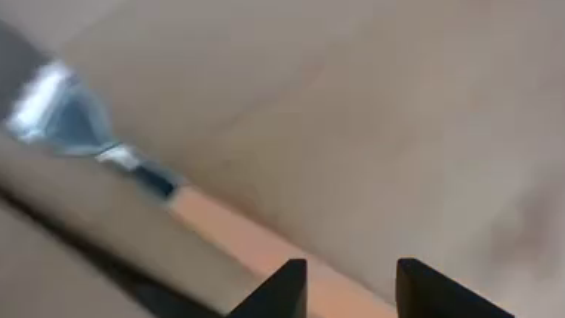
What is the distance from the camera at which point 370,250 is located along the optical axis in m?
0.178

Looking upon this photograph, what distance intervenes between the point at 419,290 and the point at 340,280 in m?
0.093

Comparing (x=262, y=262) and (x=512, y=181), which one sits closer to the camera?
(x=262, y=262)

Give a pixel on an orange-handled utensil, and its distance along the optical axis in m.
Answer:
(258, 252), 0.167 m

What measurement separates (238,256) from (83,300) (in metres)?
0.052

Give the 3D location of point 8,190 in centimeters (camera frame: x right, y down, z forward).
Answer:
(-8.1, 0.9, 14.4)

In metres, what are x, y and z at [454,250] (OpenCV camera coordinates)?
(0.070, 0.037, 0.187)

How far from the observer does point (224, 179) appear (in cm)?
16.0

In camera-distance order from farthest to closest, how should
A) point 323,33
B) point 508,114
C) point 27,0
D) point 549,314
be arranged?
point 549,314 → point 508,114 → point 323,33 → point 27,0

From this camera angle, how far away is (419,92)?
173 mm

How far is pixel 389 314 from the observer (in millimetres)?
184

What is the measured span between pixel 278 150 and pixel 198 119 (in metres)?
0.028

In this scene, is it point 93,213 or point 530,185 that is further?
point 530,185

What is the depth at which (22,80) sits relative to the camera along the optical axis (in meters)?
0.142

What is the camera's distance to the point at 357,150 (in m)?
0.170

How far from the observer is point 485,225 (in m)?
0.189

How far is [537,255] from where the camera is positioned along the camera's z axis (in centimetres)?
19.9

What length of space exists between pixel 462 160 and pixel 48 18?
0.482 feet
